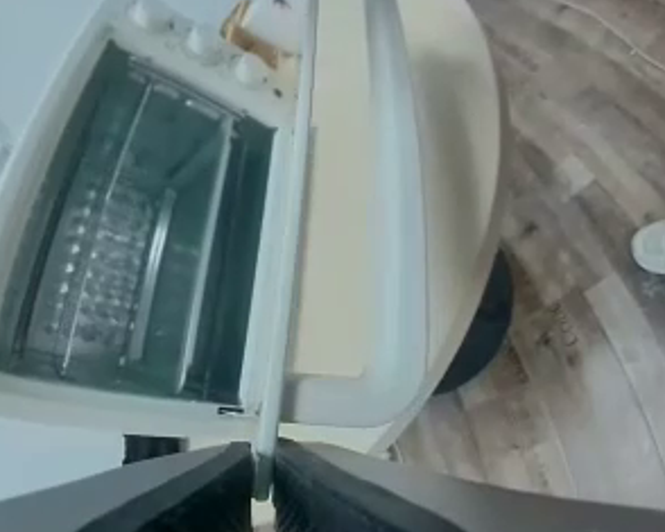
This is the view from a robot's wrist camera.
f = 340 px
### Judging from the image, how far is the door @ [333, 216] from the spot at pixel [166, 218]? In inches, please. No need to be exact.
11in

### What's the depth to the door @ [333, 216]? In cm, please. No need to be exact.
34cm

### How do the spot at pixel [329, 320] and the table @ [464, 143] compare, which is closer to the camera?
the table @ [464, 143]

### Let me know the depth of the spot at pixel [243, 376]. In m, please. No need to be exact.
0.30m

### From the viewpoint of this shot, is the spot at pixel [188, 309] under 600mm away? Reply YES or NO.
YES

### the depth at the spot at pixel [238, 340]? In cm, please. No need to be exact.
32cm

